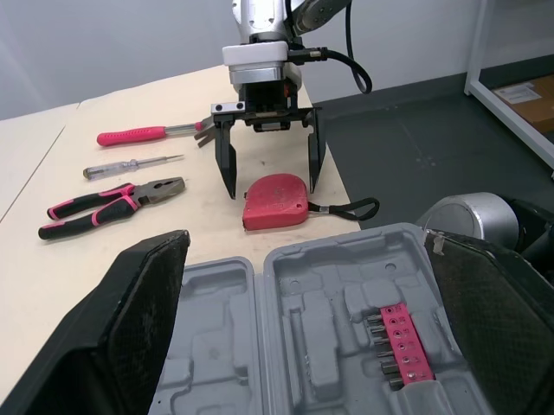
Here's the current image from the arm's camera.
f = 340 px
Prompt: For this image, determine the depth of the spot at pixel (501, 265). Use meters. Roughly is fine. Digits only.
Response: 0.07

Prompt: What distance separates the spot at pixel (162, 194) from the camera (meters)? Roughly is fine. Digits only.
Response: 0.35

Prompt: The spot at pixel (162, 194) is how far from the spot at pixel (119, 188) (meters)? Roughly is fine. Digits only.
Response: 0.06

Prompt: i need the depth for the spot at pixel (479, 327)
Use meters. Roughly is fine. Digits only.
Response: 0.08

